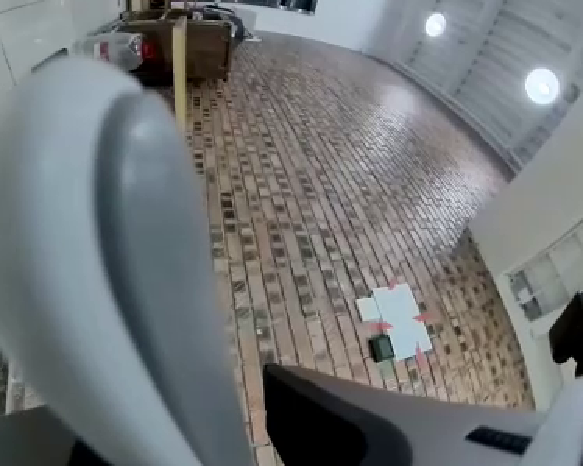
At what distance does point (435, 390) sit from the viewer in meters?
0.776

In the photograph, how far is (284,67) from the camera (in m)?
2.571

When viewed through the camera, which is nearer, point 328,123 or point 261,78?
point 328,123

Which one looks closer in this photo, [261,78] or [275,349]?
[275,349]

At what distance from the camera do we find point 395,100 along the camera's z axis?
2.960m

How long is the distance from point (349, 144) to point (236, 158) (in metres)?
0.880

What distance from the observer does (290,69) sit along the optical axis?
2.578 metres

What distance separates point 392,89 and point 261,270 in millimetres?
3829

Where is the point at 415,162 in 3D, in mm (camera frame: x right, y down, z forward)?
(1011, -568, 1855)

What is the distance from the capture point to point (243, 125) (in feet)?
4.802

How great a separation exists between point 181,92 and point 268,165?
1.956 ft

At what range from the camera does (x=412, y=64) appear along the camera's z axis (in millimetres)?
5241

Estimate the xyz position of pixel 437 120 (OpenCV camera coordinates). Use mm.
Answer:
(2115, -1594, 3097)

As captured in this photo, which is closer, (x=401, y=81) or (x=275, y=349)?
(x=275, y=349)

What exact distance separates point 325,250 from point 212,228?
1.575ft

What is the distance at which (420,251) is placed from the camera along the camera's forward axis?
47.50 inches

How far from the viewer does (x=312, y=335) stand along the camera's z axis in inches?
30.36
